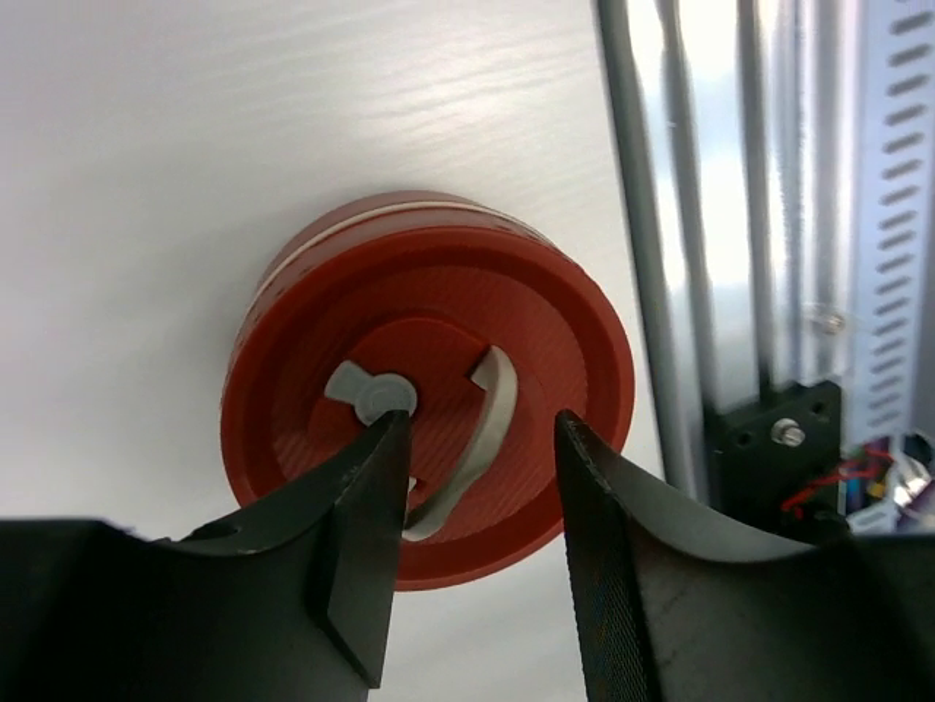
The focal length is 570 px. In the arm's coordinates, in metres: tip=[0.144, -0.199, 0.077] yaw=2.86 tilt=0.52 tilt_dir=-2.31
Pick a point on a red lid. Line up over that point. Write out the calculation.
Red lid: at (403, 284)
Going straight down, the gripper lands at: (475, 419)
Gap right in the picture ≈ -0.016 m
Gap up in the picture ≈ 0.036 m
Picture right, in the arm's axes = (cos(yaw), sin(yaw)) = (cos(2.86), sin(2.86)) = (-0.961, 0.278)
Picture up, in the arm's axes = (-sin(yaw), cos(yaw)) = (-0.278, -0.961)
Move = gap right × picture right + gap up × picture up = -0.016 × (-0.961, 0.278) + 0.036 × (-0.278, -0.961) = (0.005, -0.039) m
New position = tip + move = (0.144, -0.199) + (0.005, -0.039) = (0.149, -0.238) m
Length of the move = √(0.005² + (-0.039)²) = 0.039 m
Already lined up (within 0.02 m)? 0.039 ≥ 0.02, so no
